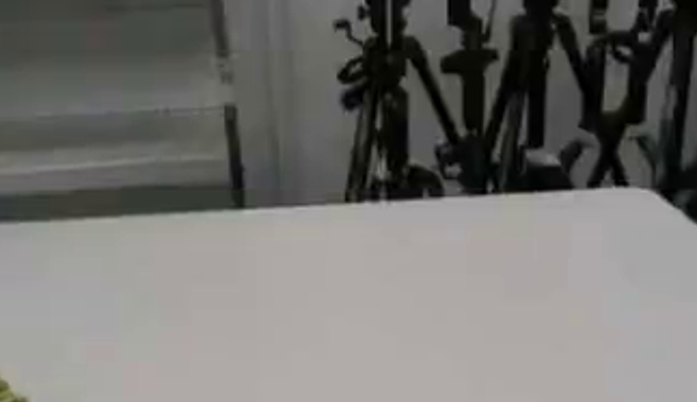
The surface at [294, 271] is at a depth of 57 centimeters.
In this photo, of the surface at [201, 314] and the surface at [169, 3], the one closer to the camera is the surface at [201, 314].
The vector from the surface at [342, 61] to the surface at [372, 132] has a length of 43 centimeters.
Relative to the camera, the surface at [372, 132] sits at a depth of 126 centimeters.
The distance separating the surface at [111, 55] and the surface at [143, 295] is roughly 107 centimeters.
